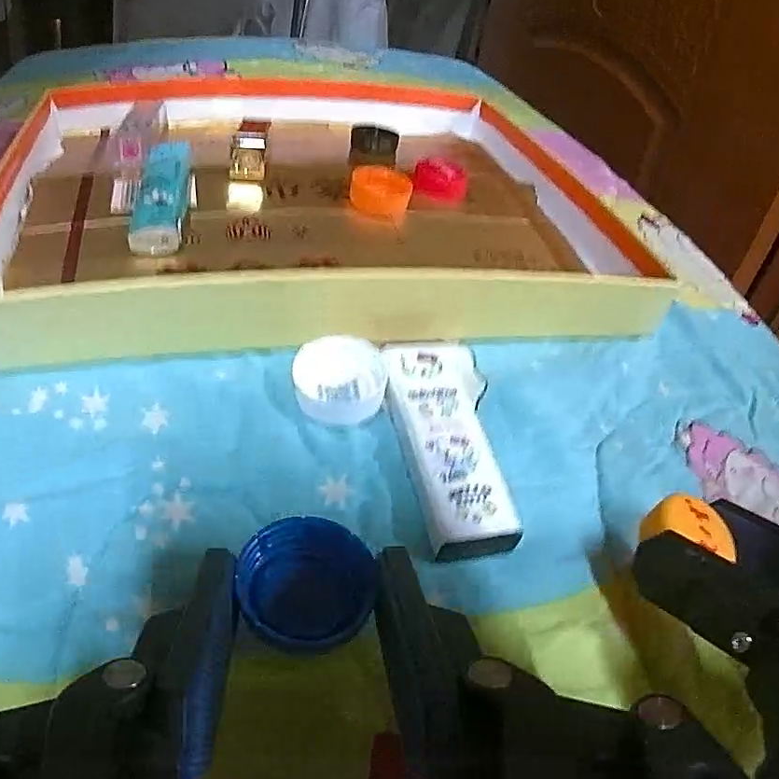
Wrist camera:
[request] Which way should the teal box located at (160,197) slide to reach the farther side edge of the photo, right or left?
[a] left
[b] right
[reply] b
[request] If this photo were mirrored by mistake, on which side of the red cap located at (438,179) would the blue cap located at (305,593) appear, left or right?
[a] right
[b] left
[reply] a
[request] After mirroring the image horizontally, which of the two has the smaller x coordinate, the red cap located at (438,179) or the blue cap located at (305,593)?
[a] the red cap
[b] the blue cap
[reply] a
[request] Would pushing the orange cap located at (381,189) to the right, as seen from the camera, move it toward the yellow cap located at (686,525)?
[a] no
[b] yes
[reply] b
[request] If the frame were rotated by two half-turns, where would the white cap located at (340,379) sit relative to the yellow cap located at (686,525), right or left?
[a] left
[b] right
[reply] a
